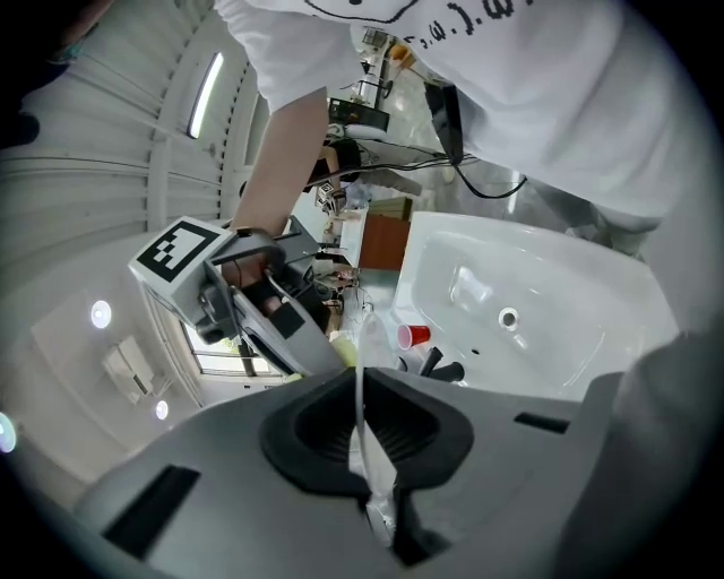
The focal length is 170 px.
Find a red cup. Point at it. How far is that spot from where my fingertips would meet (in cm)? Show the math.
Where the fingertips would meet: at (370, 364), depth ≈ 11.0 cm
Red cup: at (411, 336), depth ≈ 43.0 cm
Ahead = object depth - fingertip depth = 43.0 - 11.0 = 32.0 cm
Right of the fingertips ≈ 12.9 cm
Down from the fingertips ≈ 8.1 cm
Straight-line distance = √(ahead² + right² + down²) = √(32.0² + 12.9² + 8.1²) = 35.4 cm
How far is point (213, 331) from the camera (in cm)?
12.2
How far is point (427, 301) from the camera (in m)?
0.53
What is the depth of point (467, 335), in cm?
39.1
